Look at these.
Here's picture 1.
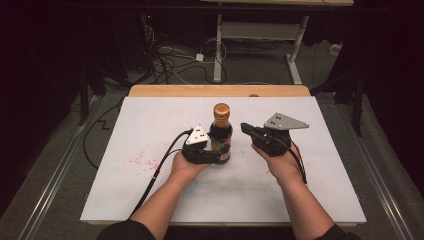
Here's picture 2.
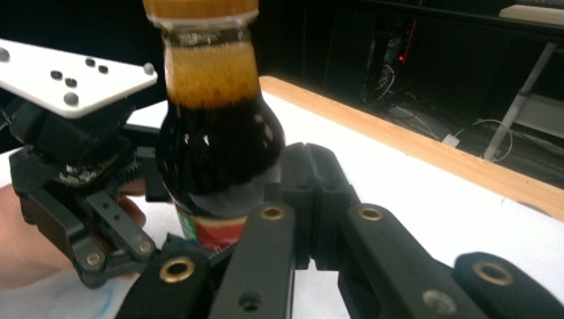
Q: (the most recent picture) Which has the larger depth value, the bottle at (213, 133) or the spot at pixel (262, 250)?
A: the bottle at (213, 133)
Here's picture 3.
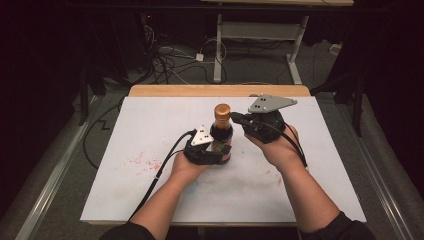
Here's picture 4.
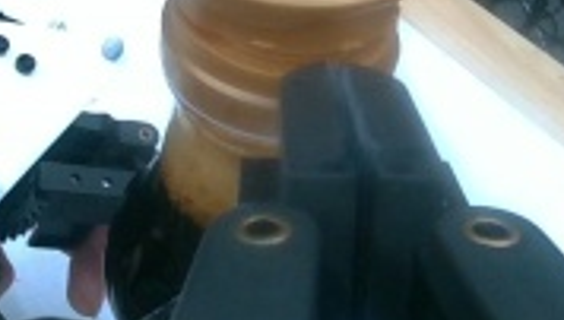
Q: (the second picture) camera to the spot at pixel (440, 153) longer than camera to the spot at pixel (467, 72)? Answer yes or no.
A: no
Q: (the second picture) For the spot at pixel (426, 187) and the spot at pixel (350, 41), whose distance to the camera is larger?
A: the spot at pixel (350, 41)
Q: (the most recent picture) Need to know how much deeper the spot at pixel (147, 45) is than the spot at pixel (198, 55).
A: 33.4 cm
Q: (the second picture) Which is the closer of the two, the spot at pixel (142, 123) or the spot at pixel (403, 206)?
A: the spot at pixel (403, 206)
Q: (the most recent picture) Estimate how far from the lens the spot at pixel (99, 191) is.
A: 20.2 cm
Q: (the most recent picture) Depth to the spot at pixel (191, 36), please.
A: 11.3 cm
